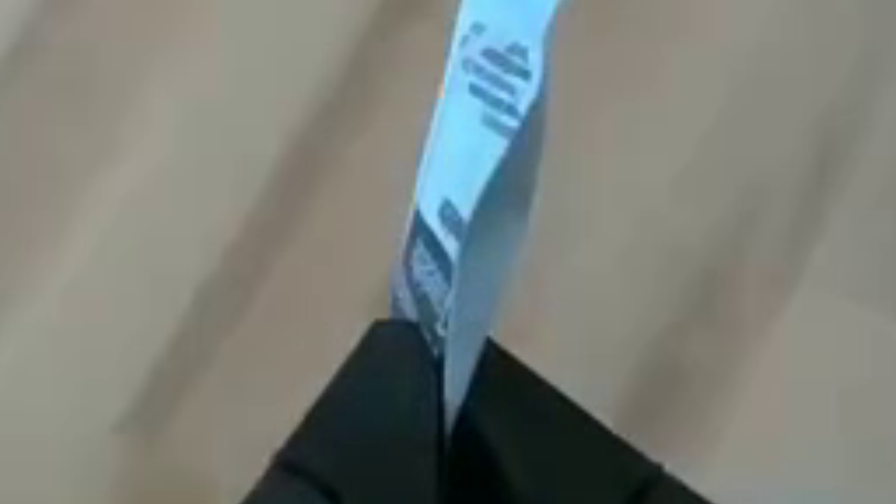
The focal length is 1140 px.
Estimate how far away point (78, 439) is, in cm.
28.7
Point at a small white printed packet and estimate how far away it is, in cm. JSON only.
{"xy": [491, 113], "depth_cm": 9.5}
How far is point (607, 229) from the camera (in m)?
0.28
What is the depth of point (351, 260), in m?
0.29
